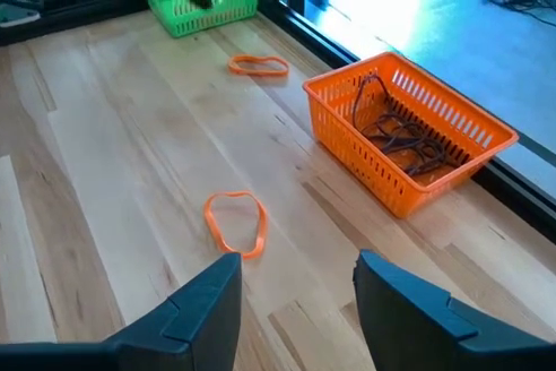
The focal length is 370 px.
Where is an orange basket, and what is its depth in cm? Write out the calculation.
Location: (472, 135)
Endpoints: (351, 170), (440, 82)
Apparent span = √((440 − 351)² + (170 − 82)²) = 125 px
True span ≈ 11.8 cm
Distance = focal length × true span / apparent span = 370 × 11.8 / 125 = 34.9 cm
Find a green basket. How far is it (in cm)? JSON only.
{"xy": [184, 18], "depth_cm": 47.2}
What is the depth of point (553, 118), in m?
1.72
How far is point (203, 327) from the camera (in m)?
0.06
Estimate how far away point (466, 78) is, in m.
1.92
